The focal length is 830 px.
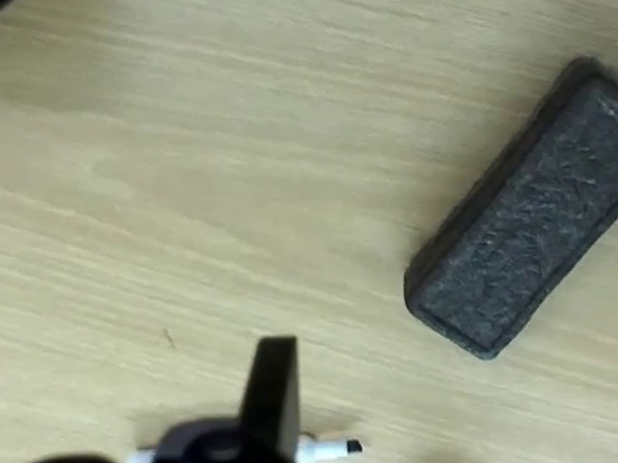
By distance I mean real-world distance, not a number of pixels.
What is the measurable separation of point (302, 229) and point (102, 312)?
10.7cm

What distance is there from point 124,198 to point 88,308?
2.35 inches

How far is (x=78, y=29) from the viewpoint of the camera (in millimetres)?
356

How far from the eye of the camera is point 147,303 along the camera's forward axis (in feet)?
1.30

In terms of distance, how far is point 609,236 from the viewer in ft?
1.17

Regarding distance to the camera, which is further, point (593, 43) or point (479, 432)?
point (479, 432)

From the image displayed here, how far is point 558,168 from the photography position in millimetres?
321

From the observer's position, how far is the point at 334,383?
1.306 feet

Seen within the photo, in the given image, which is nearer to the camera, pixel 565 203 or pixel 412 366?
pixel 565 203

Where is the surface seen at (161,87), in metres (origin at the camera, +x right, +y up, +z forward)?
(-0.062, 0.061, 0.360)

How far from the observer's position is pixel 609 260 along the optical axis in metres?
0.36

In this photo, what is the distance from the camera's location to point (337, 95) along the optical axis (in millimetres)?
351

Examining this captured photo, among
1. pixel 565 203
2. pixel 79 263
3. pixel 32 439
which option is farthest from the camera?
pixel 32 439

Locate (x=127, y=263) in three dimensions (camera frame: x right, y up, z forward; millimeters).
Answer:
(-83, -15, 390)

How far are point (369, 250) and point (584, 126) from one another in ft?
0.36

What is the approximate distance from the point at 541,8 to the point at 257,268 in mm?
166

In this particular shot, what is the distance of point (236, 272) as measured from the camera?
1.262 feet

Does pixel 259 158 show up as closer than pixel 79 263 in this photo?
Yes

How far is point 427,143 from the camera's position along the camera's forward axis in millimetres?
353

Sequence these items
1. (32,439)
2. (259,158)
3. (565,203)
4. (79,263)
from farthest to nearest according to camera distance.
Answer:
(32,439) > (79,263) > (259,158) > (565,203)

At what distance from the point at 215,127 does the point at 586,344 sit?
0.20m

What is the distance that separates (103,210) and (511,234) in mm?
182

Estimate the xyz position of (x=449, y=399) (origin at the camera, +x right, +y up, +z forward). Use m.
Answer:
(0.068, -0.081, 0.393)
